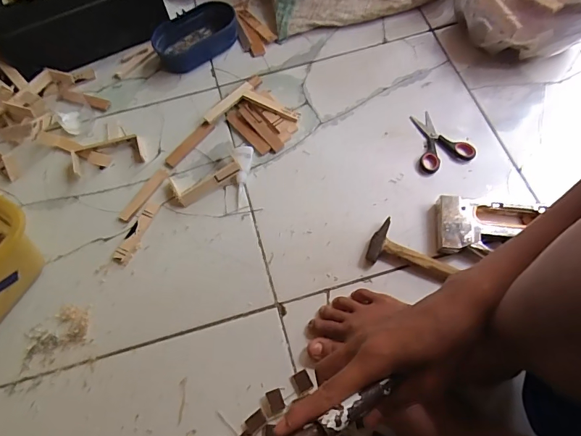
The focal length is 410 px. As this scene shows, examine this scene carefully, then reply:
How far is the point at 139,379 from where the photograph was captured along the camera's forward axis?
51.3cm

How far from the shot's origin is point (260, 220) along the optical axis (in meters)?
0.600

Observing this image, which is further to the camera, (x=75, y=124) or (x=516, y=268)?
(x=75, y=124)

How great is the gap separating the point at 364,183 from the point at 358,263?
0.422ft

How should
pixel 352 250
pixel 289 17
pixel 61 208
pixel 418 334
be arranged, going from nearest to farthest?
pixel 418 334
pixel 352 250
pixel 61 208
pixel 289 17

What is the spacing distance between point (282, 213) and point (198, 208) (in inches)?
5.06

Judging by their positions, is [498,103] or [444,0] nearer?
[498,103]

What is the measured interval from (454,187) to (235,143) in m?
0.349

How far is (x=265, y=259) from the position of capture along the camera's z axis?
1.878 ft

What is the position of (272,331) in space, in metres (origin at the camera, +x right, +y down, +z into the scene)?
(-0.023, 0.149, 0.533)

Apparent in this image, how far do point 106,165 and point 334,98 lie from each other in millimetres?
385

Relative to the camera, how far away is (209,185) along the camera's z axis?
0.626 meters

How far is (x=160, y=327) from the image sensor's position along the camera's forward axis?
540 millimetres

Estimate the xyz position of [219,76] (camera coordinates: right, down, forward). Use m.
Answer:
(-0.124, -0.249, 0.715)

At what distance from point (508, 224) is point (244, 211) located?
36.9 cm

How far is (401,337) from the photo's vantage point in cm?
31.0

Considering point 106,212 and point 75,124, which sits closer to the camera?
point 106,212

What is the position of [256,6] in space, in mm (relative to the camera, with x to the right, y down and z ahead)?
(-64, -402, 773)

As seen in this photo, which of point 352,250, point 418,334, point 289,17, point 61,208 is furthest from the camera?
point 289,17

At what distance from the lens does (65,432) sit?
492 millimetres

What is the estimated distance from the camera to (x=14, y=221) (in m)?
0.490

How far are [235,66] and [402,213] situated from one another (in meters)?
0.394

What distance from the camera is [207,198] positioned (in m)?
0.622
